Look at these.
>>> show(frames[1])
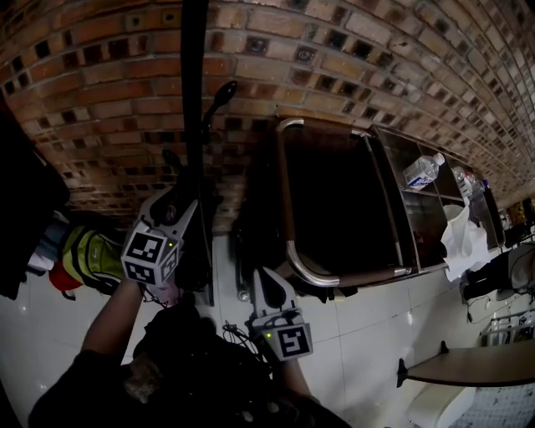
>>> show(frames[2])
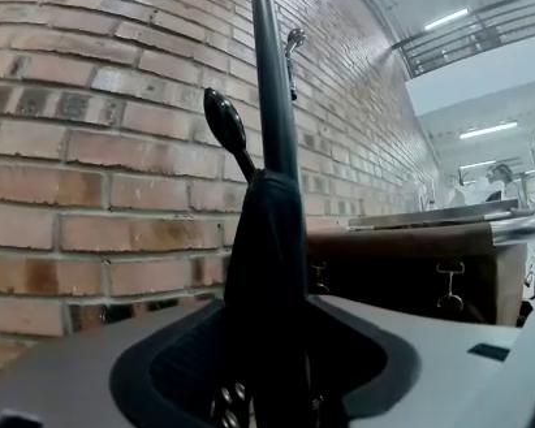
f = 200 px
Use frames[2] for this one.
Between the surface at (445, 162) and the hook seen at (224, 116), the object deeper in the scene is the surface at (445, 162).
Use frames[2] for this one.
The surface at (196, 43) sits 327 millimeters from the camera.
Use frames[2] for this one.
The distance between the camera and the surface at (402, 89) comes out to 2076 millimeters.
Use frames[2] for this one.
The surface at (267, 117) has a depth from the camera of 131 millimeters.
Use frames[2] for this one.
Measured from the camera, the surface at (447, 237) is 173 millimeters away.
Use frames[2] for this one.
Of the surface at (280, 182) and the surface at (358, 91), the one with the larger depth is the surface at (358, 91).
